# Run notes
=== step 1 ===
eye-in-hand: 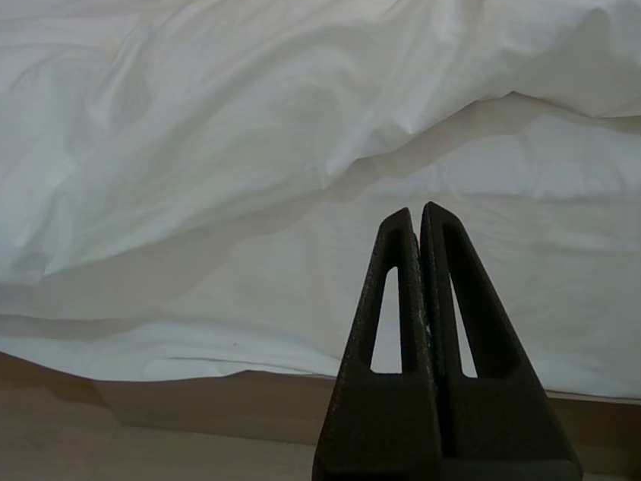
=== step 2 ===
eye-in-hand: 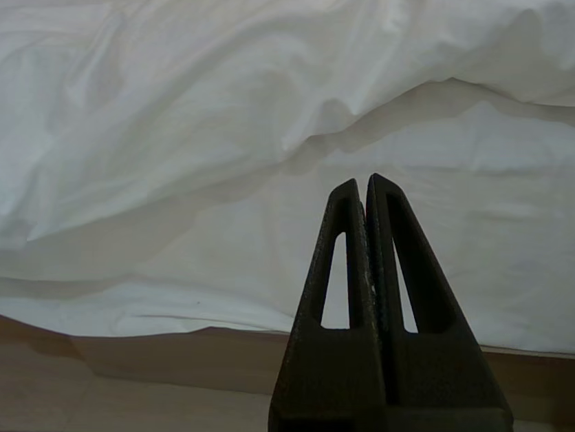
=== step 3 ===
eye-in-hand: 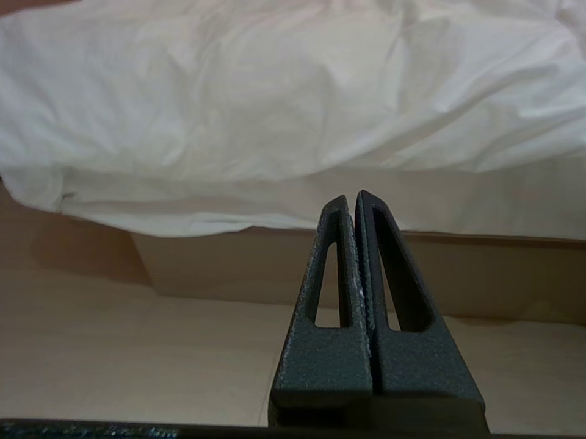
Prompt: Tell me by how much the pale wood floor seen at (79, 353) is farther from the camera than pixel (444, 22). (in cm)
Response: 40.1

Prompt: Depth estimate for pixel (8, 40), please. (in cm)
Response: 61.8

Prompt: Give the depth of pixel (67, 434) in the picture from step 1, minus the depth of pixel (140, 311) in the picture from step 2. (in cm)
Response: 31.0

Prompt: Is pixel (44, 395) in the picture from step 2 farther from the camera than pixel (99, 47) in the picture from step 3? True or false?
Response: True.

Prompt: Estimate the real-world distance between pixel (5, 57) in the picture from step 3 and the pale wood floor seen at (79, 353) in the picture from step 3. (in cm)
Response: 60.4

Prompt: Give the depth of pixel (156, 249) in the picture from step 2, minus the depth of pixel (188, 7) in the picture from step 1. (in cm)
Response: 9.6

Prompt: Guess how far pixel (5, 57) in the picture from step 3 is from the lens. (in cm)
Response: 60.9

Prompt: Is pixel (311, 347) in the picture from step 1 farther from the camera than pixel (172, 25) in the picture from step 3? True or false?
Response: False.

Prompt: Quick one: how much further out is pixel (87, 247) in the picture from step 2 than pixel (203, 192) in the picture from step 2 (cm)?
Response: 8.5

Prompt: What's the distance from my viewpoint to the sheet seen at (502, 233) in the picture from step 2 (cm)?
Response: 38.8

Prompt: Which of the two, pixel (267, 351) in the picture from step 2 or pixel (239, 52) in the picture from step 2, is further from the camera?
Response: pixel (267, 351) in the picture from step 2

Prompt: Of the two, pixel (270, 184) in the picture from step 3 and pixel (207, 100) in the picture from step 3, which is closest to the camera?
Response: pixel (207, 100) in the picture from step 3

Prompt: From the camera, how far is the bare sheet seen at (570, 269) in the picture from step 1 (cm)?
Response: 38.3

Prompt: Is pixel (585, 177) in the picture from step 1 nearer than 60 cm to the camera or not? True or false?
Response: True.

